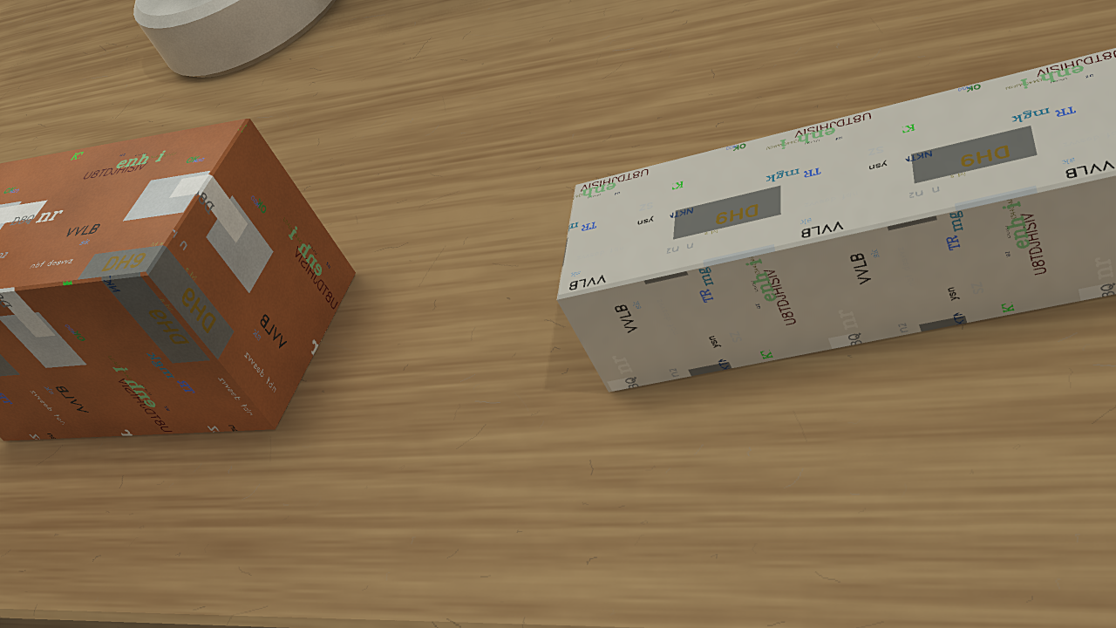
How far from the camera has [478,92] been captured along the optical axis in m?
0.512

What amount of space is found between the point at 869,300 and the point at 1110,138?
6.6 centimetres

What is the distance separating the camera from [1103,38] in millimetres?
390

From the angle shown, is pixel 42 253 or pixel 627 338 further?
pixel 42 253

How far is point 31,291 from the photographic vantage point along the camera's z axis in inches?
15.56

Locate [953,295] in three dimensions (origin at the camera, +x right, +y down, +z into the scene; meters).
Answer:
(0.097, -0.005, 0.328)

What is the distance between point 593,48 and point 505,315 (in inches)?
5.40

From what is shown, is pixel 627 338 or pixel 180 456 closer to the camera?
pixel 627 338

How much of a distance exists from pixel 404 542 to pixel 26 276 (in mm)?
142

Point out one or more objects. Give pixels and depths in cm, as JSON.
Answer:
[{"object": "box", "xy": [159, 287], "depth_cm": 37.6}]

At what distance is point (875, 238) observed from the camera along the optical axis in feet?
1.045

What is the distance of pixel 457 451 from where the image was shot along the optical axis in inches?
14.83

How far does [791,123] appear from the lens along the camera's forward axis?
1.381 ft

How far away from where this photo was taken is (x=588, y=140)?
459 millimetres

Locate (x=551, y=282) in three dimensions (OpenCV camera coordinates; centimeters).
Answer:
(-0.2, -1.0, 41.3)

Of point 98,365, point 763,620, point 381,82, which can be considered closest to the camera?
point 763,620

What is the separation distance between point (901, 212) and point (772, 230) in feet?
0.103

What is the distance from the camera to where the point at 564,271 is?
35.1cm
